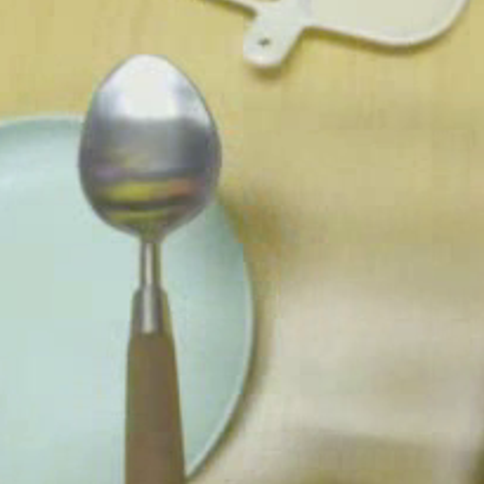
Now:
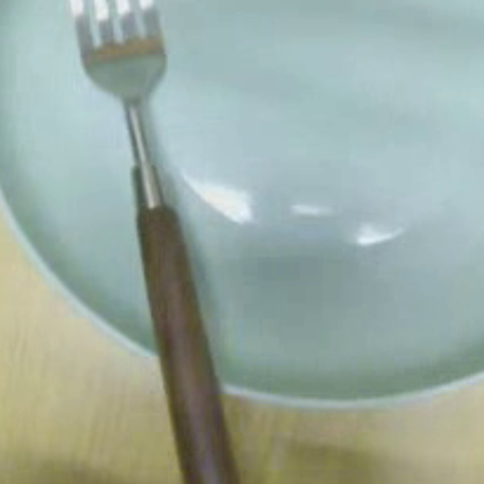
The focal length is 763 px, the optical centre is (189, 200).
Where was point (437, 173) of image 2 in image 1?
[103, 401]
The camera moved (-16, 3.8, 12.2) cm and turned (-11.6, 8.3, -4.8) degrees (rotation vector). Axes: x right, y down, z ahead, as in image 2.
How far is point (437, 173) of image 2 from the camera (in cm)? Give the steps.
Match in image 1: (103, 401)
Lens distortion: too large to triangulate
Depth ≈ 20.5 cm
